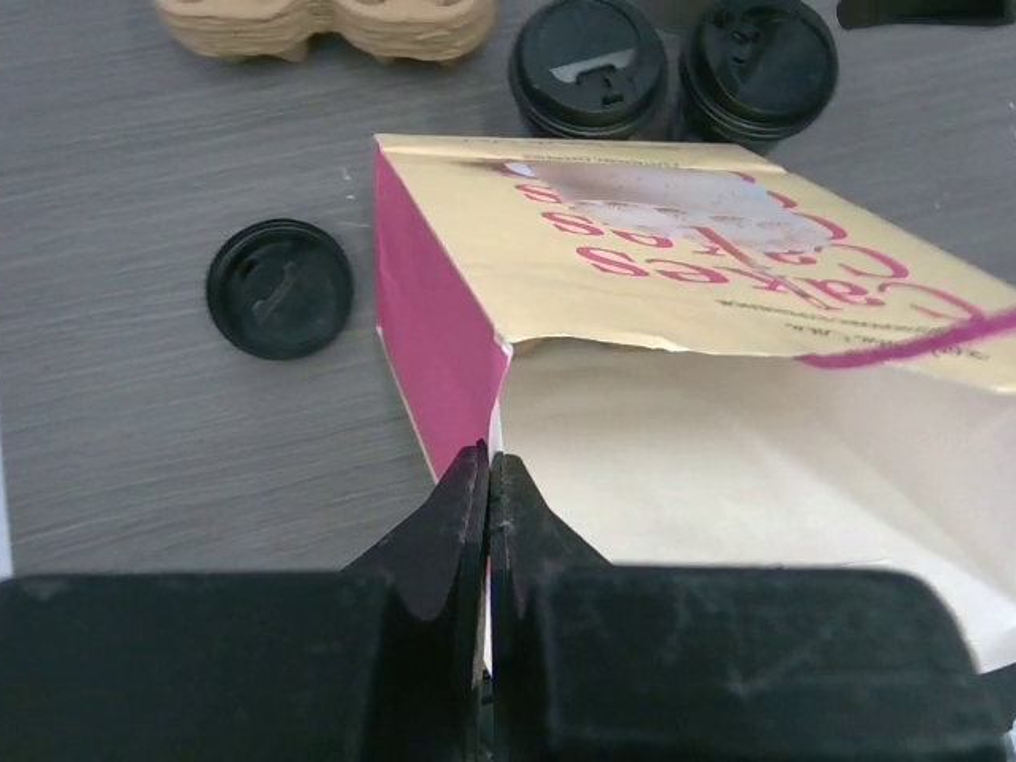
the tan pulp tray at pixel (x=431, y=30) → the black lid at pixel (x=281, y=277) length: 0.179 meters
the black lid at pixel (x=281, y=277) width across: 0.089 meters
the black lid at pixel (x=281, y=277) z distance from camera: 0.444 meters
